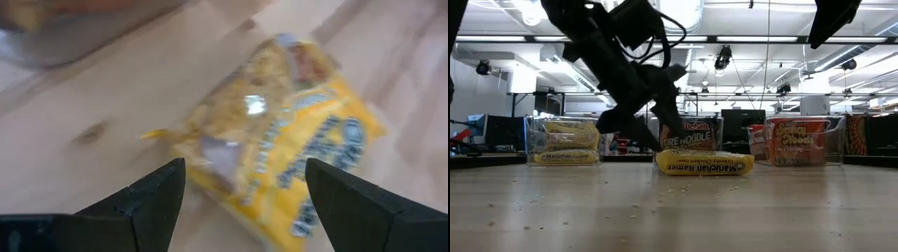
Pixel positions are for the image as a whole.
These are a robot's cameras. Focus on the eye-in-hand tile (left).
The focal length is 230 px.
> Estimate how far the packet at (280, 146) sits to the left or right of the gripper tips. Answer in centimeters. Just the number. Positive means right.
2.2
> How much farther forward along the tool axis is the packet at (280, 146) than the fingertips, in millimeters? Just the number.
25
